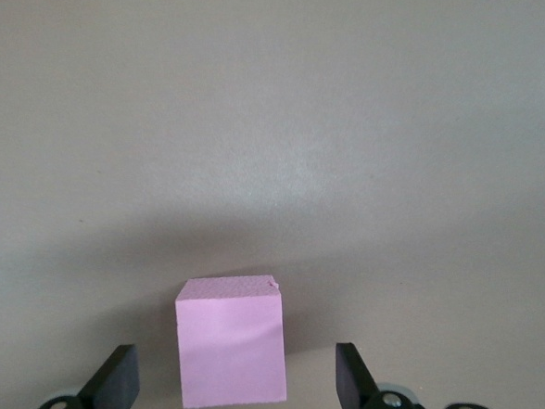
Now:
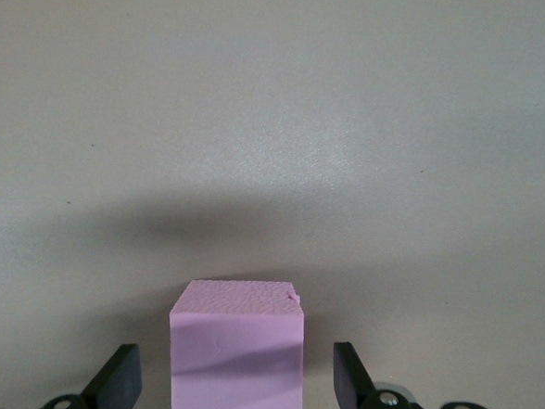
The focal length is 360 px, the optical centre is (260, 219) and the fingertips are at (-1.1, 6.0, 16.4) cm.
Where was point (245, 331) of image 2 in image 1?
[236, 310]
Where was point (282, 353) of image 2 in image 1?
[266, 326]
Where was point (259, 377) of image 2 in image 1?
[250, 348]
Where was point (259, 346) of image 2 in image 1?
[248, 321]
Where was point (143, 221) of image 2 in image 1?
[143, 233]
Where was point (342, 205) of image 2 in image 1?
[309, 208]
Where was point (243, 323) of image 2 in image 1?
[234, 303]
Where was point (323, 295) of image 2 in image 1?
[299, 283]
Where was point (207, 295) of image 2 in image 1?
[203, 288]
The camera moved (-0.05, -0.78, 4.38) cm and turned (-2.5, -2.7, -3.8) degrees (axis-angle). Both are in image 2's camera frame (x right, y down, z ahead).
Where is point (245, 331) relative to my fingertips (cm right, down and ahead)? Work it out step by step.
Match in image 1: (236, 310)
Lens distortion: small
Without the rotation = (236, 310) rotated by (2.5, 2.7, 3.8) degrees = (248, 292)
Parallax in y = 292 − 331 = -39 px
Pixels from centre = 292 − 219 = 73 px
Depth = (focal length × move down − pixels from centre × move ahead) ÷ parallax = (360 × (-0.78) − 73 × 4.38) ÷ (-39) = (-280.8 − 319.74) ÷ (-39) = -600.54 ÷ (-39) = 15.4 cm
Right of the camera = (x − centre x) × depth ÷ focal length = (245 − 260) × 15.4 ÷ 360 = -0.6 cm
Down from the camera = (y − centre y) × depth ÷ focal length = (331 − 219) × 15.4 ÷ 360 = 4.8 cm
Offset = (right, down, depth) − fingertips = (-0.6, 4.8, 15.4) − (-1.1, 6.0, 16.4) = (0.5, -1.2, -1.0) cm
Would the fingertips close on that exact spot? maybe
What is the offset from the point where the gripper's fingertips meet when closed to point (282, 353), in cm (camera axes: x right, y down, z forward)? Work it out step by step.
Match in image 1: (266, 326)
Lens distortion: small
Without the rotation = (266, 326) rotated by (2.5, 2.7, 3.8) degrees = (276, 310)
Parallax in y = 310 − 353 = -43 px
Pixels from centre = 310 − 219 = 91 px
Depth = (focal length × move down − pixels from centre × move ahead) ÷ parallax = (360 × (-0.78) − 91 × 4.38) ÷ (-43) = (-280.8 − 398.58) ÷ (-43) = -679.38 ÷ (-43) = 15.8 cm
Right of the camera = (x − centre x) × depth ÷ focal length = (282 − 260) × 15.8 ÷ 360 = 1.0 cm
Down from the camera = (y − centre y) × depth ÷ focal length = (353 − 219) × 15.8 ÷ 360 = 5.9 cm
Offset = (right, down, depth) − fingertips = (1.0, 5.9, 15.8) − (-1.1, 6.0, 16.4) = (2.1, -0.1, -0.6) cm
Would the fingertips close on that exact spot? maybe
